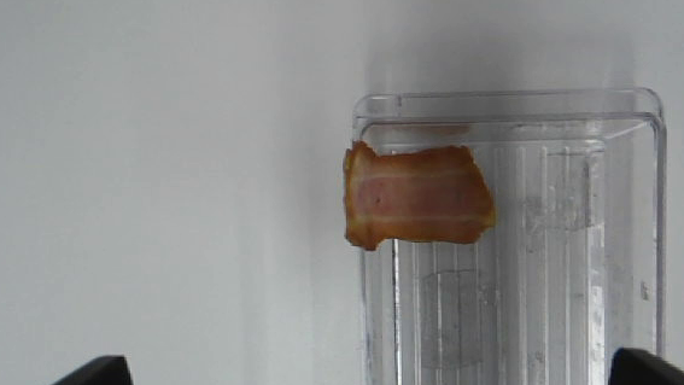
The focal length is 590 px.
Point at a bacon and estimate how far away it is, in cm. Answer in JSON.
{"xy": [427, 194], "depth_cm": 30.5}
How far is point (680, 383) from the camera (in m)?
0.101
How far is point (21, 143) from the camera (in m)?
0.308
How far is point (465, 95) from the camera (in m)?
0.300
